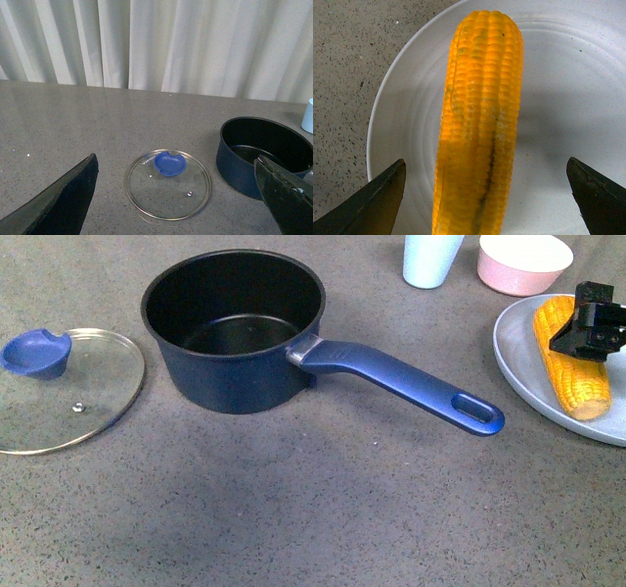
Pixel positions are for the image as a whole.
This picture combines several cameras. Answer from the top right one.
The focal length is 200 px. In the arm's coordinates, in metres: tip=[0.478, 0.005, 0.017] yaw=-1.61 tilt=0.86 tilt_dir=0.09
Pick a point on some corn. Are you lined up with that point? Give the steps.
Corn: pixel (481, 126)
Spot straight below the gripper: (484, 163)
Error right in the picture ≈ -0.001 m
Error up in the picture ≈ 0.018 m
Picture right, in the arm's axes = (cos(yaw), sin(yaw)) = (cos(-1.61), sin(-1.61)) = (-0.039, -0.999)
Picture up, in the arm's axes = (-sin(yaw), cos(yaw)) = (0.999, -0.039)
Move = error right · picture right + error up · picture up = -0.001 · (-0.039, -0.999) + 0.018 · (0.999, -0.039) = (0.018, 0.000) m
Goal = tip + move = (0.478, 0.005) + (0.018, 0.000) = (0.496, 0.005) m
Length of the move = √(0.018² + 0.000²) = 0.018 m
Lined up (within 0.02 m)? 0.018 < 0.02, so yes
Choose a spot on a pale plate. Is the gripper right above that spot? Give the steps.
Pale plate: pixel (558, 98)
Spot straight below the gripper: (484, 163)
Error right in the picture ≈ 0.053 m
Error up in the picture ≈ 0.052 m
Picture right, in the arm's axes = (cos(yaw), sin(yaw)) = (cos(-1.61), sin(-1.61)) = (-0.039, -0.999)
Picture up, in the arm's axes = (-sin(yaw), cos(yaw)) = (0.999, -0.039)
Move = error right · picture right + error up · picture up = 0.053 · (-0.039, -0.999) + 0.052 · (0.999, -0.039) = (0.050, -0.055) m
Goal = tip + move = (0.478, 0.005) + (0.050, -0.055) = (0.528, -0.050) m
Length of the move = √(0.050² + (-0.055)²) = 0.074 m
Lined up (within 0.02 m)? 0.074 ≥ 0.02, so no
